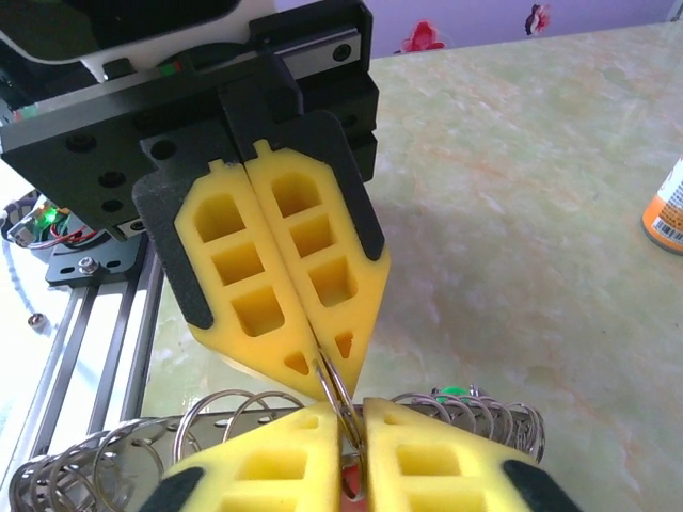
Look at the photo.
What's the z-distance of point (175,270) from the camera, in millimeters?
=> roughly 95mm
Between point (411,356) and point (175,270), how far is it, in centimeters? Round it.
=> roughly 19cm
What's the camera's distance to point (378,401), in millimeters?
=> roughly 88mm
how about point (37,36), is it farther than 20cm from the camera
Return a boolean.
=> false
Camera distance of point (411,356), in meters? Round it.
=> roughly 0.26m
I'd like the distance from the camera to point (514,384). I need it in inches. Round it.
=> roughly 10in
